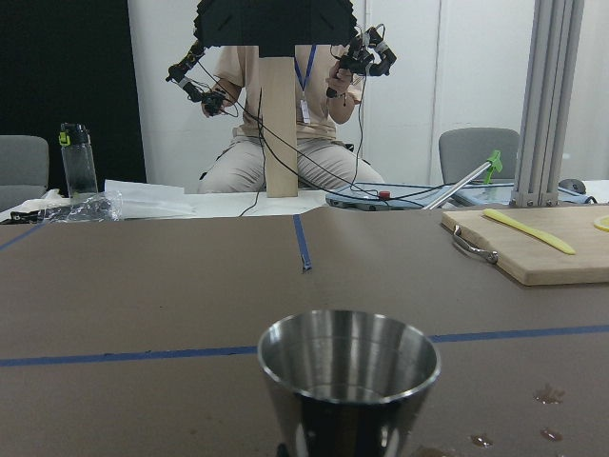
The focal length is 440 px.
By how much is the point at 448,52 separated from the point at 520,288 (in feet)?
7.99

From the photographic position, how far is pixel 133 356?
1.099 feet

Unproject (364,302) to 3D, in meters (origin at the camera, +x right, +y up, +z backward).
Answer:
(0.056, -0.067, -0.415)

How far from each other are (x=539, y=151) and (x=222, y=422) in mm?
643

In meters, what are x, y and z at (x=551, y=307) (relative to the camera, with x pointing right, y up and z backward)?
(0.221, -0.069, -0.397)

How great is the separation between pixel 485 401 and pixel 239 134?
163.8 centimetres

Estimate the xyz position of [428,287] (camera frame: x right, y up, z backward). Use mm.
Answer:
(124, -56, -445)

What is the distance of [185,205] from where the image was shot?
1177 mm

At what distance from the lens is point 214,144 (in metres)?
2.55

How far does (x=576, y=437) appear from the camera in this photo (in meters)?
0.25

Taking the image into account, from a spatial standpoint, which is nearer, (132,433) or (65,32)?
(132,433)

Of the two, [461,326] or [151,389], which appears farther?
[461,326]

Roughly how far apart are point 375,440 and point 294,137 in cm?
115.7

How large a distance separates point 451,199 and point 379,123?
4.868 ft

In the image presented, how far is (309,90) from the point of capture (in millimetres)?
1693

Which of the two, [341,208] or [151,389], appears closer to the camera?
[151,389]

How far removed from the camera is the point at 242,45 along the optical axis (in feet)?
3.96

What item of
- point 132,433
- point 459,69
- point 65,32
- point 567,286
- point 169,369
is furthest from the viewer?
point 459,69

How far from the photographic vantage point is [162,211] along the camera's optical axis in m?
1.11

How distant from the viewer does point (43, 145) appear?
86.22 inches

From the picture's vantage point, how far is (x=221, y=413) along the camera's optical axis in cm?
27.3

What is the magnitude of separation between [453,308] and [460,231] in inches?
8.40

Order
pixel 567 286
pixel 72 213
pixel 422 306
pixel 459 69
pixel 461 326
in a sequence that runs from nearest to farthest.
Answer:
pixel 461 326 < pixel 422 306 < pixel 567 286 < pixel 72 213 < pixel 459 69
